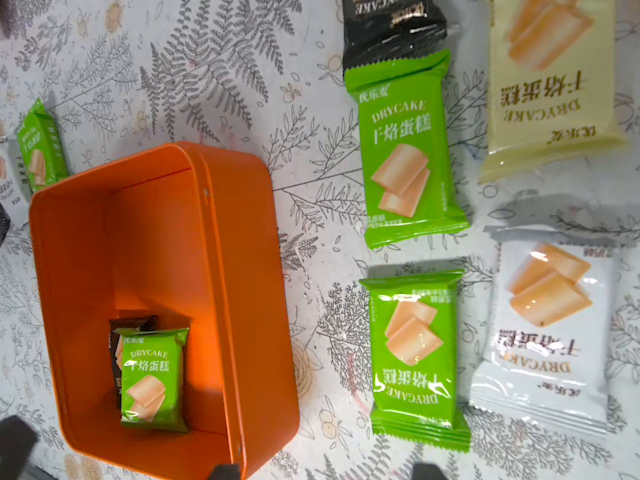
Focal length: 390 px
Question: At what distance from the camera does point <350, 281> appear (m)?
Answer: 0.223 m

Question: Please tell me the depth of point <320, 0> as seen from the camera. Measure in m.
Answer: 0.222 m

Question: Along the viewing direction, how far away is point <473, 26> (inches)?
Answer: 7.2 in

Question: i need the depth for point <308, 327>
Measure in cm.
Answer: 23.9 cm

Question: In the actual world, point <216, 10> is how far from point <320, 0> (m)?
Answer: 0.080 m

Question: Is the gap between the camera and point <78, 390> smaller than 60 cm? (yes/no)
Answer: yes

